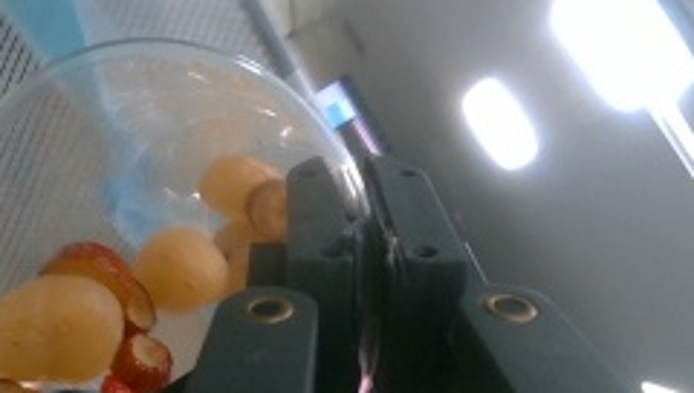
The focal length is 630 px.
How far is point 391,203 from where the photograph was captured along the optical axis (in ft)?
0.296

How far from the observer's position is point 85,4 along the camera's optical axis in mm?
173

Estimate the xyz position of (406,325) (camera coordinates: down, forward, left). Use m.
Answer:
(0.015, 0.078, -0.007)

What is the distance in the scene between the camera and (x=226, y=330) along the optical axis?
67mm

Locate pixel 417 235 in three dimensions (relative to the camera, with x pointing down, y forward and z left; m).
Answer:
(0.005, 0.082, -0.009)

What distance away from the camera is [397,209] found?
89 mm

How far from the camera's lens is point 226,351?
63mm

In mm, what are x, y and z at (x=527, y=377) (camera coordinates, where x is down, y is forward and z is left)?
(17, 61, -17)

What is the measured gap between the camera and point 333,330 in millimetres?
80

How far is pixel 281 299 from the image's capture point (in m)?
0.073

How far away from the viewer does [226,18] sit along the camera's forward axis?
19.8 centimetres

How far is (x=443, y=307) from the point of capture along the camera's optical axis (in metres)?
0.077
